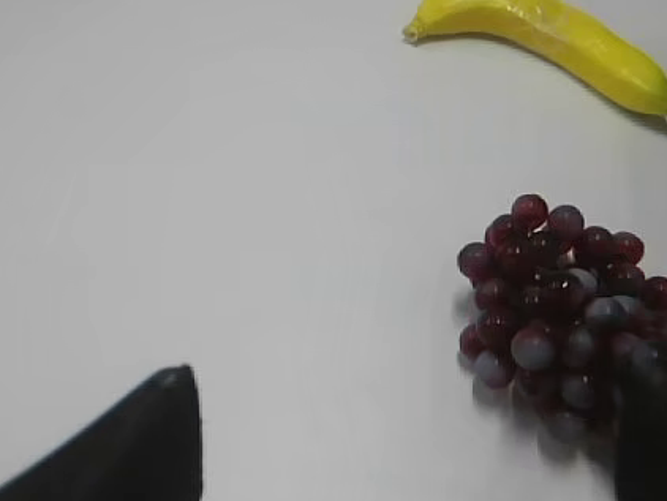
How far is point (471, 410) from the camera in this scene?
349 millimetres

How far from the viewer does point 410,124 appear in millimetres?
454

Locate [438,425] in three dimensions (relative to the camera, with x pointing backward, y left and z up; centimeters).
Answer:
(-34.4, -4.6, -7.7)

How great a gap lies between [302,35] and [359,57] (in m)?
0.041

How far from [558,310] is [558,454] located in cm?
6.5

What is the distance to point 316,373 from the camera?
1.171 ft

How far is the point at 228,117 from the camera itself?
450 mm

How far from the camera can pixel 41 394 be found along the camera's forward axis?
34.8 cm

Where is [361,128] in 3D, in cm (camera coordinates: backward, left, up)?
(-45.0, -1.6, 7.1)

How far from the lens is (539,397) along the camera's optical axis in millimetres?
324

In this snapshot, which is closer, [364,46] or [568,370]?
[568,370]

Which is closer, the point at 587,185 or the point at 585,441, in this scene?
the point at 585,441

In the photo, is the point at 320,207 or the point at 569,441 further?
the point at 320,207

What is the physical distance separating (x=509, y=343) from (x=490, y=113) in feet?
0.589

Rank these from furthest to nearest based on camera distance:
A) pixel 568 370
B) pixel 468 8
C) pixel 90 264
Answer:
pixel 468 8, pixel 90 264, pixel 568 370

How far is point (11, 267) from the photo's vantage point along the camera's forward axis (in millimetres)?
385

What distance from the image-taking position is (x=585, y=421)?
0.321m

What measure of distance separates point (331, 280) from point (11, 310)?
0.146m

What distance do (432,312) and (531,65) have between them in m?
0.204

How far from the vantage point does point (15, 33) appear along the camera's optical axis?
0.483 meters

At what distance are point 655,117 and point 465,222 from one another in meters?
0.155

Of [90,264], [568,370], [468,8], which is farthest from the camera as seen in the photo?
[468,8]

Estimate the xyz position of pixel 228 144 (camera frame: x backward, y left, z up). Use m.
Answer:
(-0.438, 0.059, 0.059)
